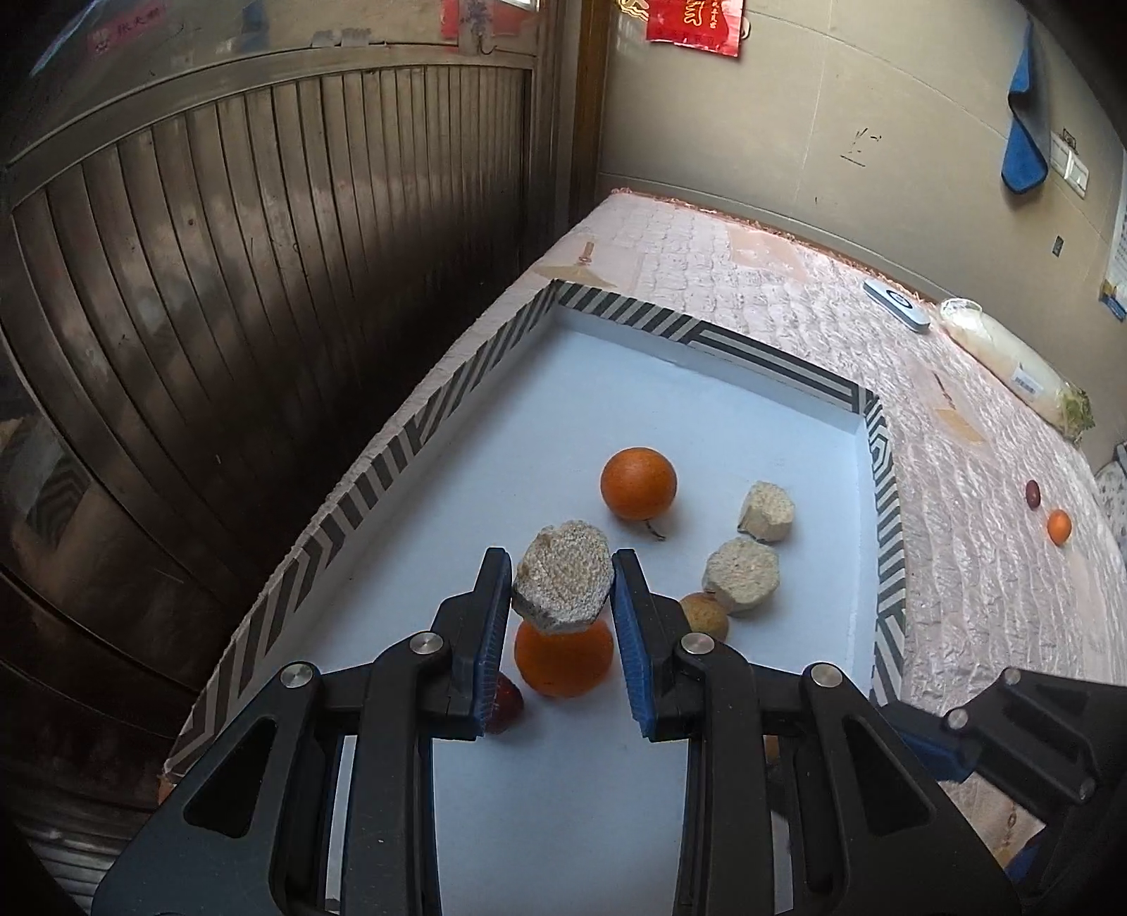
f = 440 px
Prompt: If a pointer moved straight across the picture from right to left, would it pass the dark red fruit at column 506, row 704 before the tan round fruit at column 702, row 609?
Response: no

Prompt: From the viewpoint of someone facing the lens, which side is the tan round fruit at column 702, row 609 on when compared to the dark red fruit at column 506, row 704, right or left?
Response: left

